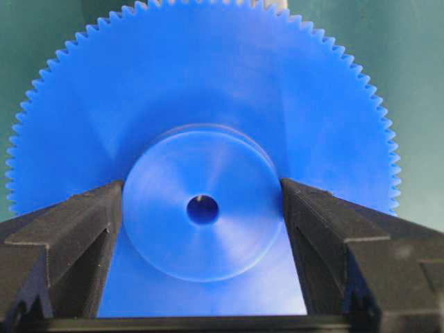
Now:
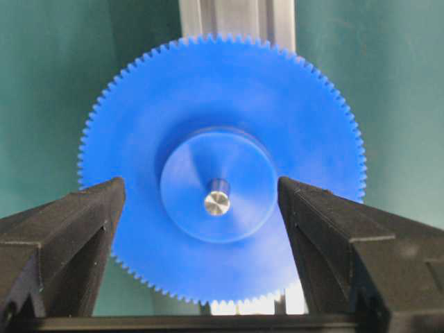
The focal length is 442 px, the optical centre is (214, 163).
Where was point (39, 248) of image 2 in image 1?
on the gripper
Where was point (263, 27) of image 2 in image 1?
out of view
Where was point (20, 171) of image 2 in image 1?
out of view
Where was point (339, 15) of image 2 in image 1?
out of view
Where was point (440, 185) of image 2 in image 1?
out of view
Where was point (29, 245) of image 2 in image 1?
on the gripper
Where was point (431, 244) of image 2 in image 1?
on the gripper
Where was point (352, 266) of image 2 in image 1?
on the gripper
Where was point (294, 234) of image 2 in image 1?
on the gripper
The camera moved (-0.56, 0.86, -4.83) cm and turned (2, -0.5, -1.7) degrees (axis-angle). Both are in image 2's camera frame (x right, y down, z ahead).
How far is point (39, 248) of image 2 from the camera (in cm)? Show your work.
Same point in image 1: it moves with the camera, so can't triangulate
Estimated depth: about 9.9 cm
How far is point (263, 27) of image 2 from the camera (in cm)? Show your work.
Same point in image 1: out of view, so can't triangulate
Estimated depth: about 24.4 cm
